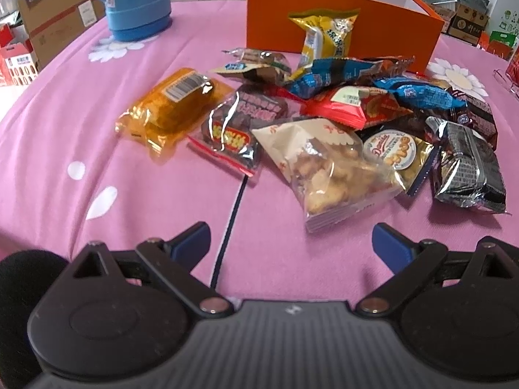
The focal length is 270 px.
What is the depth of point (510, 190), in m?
0.260
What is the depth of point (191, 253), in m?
0.113
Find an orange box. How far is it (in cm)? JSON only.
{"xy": [394, 22], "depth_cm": 33.9}
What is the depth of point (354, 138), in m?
0.243
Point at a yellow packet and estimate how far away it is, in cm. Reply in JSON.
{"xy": [174, 108], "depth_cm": 24.5}
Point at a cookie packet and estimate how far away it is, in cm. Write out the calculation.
Position in the image: (318, 156)
Endpoints: (303, 118), (357, 212)
Apparent size = sqrt((357 - 303)^2 + (212 - 118)^2) = 108 px
Actual size ≈ 8.7 cm
Distance from the camera = focal length * actual size / apparent size = 270 * 8.7 / 108 = 21.8 cm
